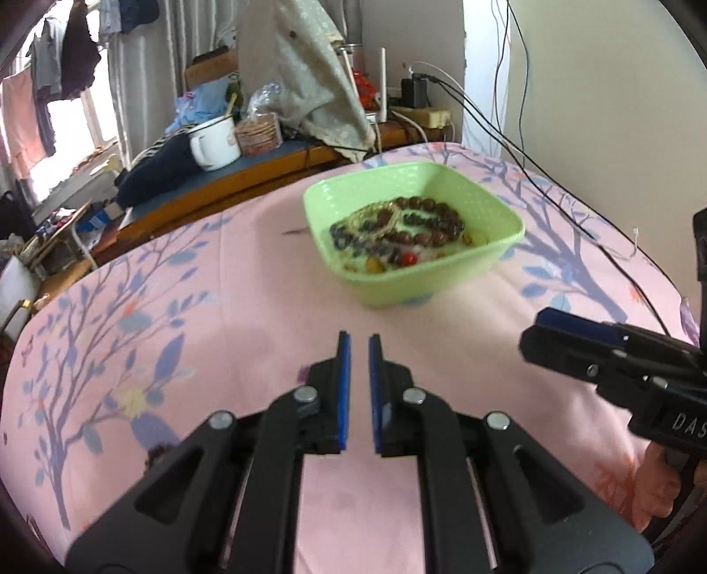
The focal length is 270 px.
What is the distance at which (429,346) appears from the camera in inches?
7.38

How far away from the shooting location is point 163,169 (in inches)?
13.94

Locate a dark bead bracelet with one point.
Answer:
[435, 208]

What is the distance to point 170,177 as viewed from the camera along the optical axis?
370mm

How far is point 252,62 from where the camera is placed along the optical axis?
462 millimetres

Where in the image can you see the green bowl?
[420, 282]

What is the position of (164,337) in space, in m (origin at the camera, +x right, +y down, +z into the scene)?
(-0.188, 0.057, 0.210)

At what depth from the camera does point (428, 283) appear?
0.20m

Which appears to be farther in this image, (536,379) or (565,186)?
(565,186)

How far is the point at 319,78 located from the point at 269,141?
5.62 inches

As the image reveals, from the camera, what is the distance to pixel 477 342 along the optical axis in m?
0.18

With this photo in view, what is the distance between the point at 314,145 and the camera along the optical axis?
1.387 ft

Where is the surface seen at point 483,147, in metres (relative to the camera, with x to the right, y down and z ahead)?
(0.280, -0.295, 0.514)

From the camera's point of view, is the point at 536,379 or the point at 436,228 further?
the point at 436,228

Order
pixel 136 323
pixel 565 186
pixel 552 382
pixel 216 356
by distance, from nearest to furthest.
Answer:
pixel 552 382 → pixel 216 356 → pixel 136 323 → pixel 565 186

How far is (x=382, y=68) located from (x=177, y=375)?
0.56 meters

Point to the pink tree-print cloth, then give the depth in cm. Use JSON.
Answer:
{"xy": [220, 309], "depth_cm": 23.1}

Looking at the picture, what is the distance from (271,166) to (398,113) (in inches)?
10.86

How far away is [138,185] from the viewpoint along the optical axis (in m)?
0.35

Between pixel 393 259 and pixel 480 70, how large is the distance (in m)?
0.47
